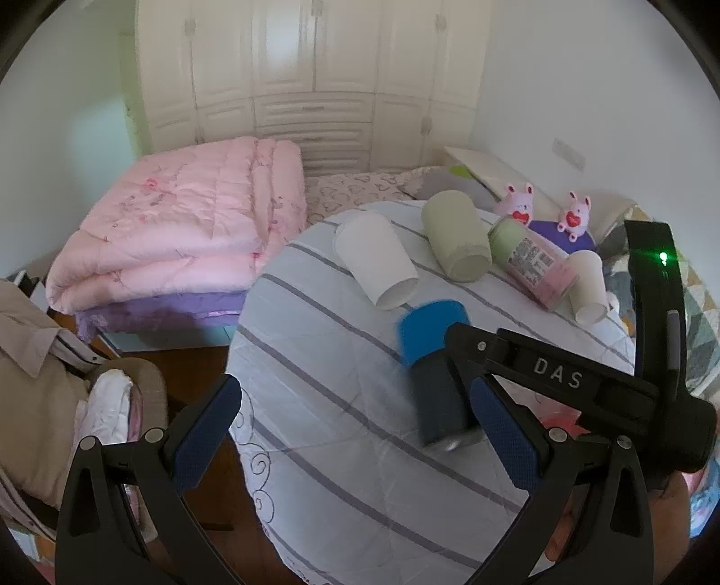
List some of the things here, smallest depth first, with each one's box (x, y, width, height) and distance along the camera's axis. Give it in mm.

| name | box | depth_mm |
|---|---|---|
| white cloth | [227, 202, 407, 383] | 172 |
| white cup | [333, 211, 86, 99] | 272 |
| beige chair | [18, 358, 150, 184] | 468 |
| pink rabbit figurine | [495, 183, 39, 43] | 613 |
| pink rabbit figurine | [557, 192, 34, 51] | 681 |
| pink quilt | [47, 137, 259, 177] | 700 |
| purple blanket | [75, 291, 172, 51] | 765 |
| bed | [75, 167, 358, 186] | 792 |

